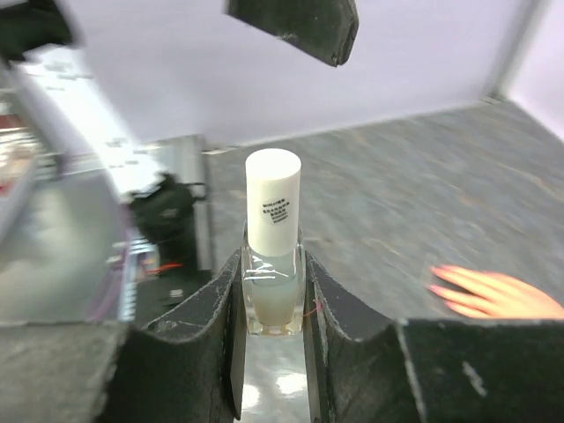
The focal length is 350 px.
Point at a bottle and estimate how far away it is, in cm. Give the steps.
Position in the image: (273, 253)
Endpoints: (244, 242), (300, 242)
Apparent span = 300 - 244 = 56 px
Physical span ≈ 1.8 cm
Depth = focal length × physical span / apparent span = 350 × 1.8 / 56 = 11.2 cm
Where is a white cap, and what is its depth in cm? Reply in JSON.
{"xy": [273, 169], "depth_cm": 9.3}
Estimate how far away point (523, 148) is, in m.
0.667
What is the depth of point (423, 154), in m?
0.676
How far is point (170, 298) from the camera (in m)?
0.496
